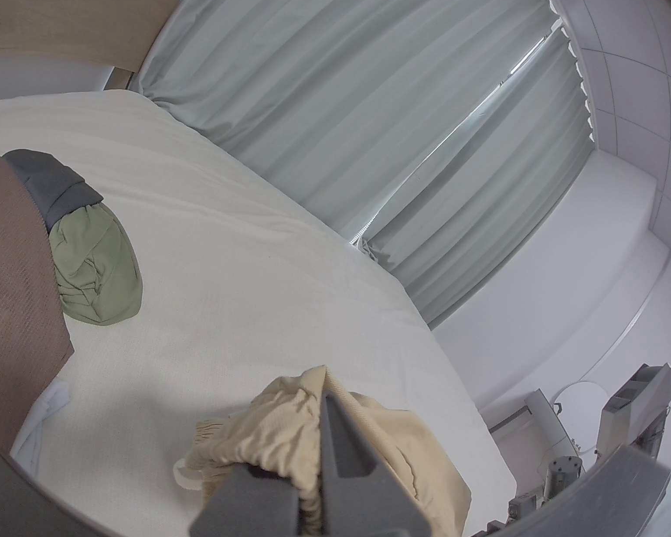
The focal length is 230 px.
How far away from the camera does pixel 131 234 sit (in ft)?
0.750

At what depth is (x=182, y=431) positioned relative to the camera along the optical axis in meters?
0.139

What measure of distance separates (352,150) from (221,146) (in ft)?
2.116

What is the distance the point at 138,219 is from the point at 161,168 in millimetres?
221

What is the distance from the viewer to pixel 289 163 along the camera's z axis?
1.050 meters

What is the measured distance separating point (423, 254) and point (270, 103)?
1371 mm

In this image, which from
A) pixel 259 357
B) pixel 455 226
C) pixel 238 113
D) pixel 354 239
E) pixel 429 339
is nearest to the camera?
pixel 259 357

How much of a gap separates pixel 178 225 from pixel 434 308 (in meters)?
2.053

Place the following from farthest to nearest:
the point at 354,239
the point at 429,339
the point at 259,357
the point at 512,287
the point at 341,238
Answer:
the point at 512,287 > the point at 354,239 > the point at 341,238 > the point at 429,339 > the point at 259,357

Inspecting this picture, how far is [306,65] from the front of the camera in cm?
80.0

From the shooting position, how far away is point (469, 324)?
6.287 ft

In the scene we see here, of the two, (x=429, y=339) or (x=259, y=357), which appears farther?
(x=429, y=339)

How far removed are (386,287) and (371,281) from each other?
173 mm

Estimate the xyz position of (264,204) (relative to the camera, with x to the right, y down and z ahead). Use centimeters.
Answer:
(-23.8, -22.1, 73.3)

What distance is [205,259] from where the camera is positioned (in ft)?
1.042

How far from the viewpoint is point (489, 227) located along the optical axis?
158.9 centimetres

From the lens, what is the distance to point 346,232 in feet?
4.472

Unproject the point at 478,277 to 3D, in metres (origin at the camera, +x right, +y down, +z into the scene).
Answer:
(1.282, 0.076, 1.880)

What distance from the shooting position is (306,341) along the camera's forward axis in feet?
1.204

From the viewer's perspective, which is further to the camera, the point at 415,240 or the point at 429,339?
the point at 415,240

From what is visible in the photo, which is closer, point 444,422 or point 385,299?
point 444,422

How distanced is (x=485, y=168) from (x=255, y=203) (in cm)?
143.6

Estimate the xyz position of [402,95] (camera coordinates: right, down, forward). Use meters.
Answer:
(0.358, -0.856, 0.959)
